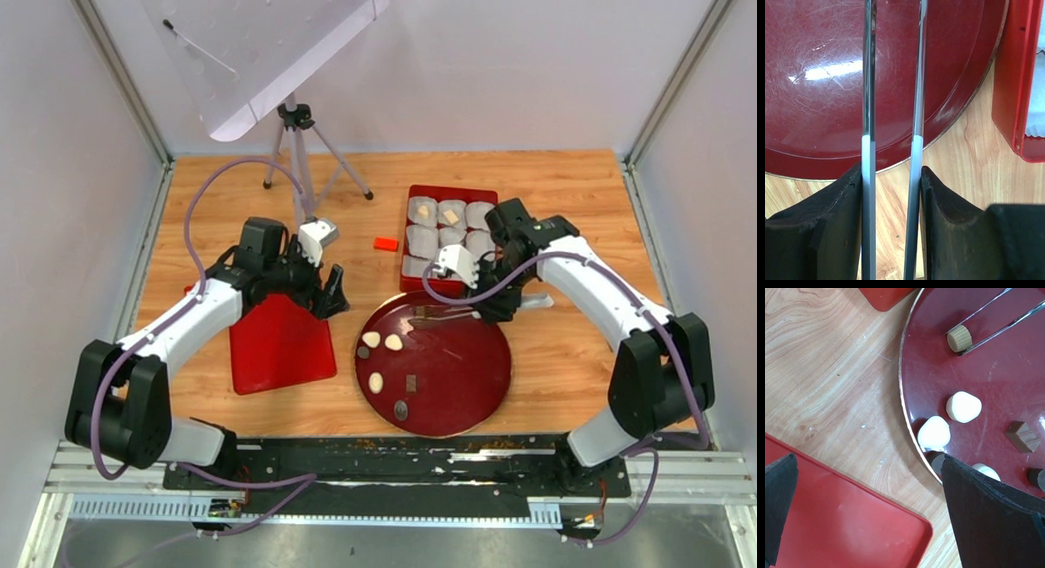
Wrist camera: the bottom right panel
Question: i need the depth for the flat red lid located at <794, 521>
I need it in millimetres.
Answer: 233 mm

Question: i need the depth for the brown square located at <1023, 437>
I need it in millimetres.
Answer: 275 mm

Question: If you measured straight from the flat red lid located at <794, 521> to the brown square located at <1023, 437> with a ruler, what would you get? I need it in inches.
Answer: 10.0 in

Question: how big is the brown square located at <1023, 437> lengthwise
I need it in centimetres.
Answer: 3.8 cm

